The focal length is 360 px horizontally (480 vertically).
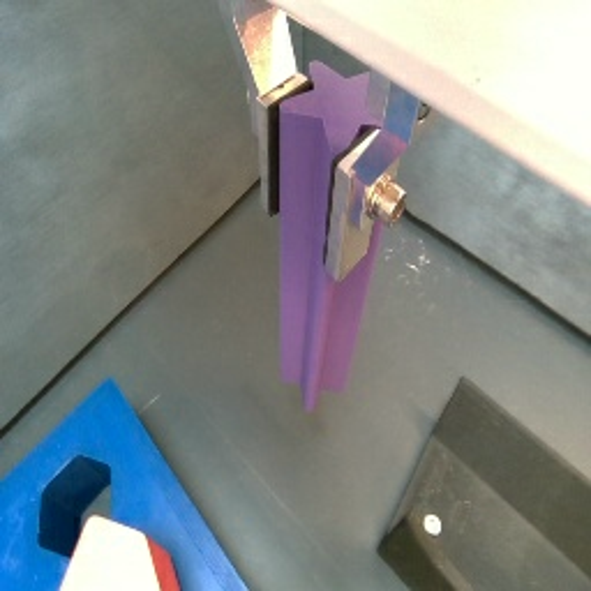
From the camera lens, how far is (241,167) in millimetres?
386

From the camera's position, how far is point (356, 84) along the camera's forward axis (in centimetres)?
14.0

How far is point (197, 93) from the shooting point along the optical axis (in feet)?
1.160

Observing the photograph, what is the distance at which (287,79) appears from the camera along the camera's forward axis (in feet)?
0.454

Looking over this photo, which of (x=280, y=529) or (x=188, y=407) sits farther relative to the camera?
(x=188, y=407)

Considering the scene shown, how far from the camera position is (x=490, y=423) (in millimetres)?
251

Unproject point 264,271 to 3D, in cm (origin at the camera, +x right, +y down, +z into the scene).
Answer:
(-2.3, -1.9, 34.9)

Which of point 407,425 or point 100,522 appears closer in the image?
point 100,522

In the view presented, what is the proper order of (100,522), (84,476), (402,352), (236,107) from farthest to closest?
(236,107) → (402,352) → (84,476) → (100,522)

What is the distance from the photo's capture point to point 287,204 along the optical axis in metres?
0.152

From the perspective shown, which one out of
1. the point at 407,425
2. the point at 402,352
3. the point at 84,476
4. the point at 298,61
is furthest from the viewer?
the point at 298,61

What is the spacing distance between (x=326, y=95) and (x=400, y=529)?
0.169m

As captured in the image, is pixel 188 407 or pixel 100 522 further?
pixel 188 407

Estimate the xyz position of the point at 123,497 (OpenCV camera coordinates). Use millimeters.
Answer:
(-96, 87, 209)

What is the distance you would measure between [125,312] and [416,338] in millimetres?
260

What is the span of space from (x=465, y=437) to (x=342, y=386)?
0.333 feet

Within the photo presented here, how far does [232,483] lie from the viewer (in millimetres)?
261

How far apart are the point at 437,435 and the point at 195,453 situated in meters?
0.182

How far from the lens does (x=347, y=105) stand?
133 millimetres

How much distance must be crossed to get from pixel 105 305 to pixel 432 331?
0.287 meters

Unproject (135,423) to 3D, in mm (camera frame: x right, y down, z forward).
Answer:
(-97, 60, 229)

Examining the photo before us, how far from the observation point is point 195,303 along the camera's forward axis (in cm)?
33.2

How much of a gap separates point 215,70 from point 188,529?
1.038ft
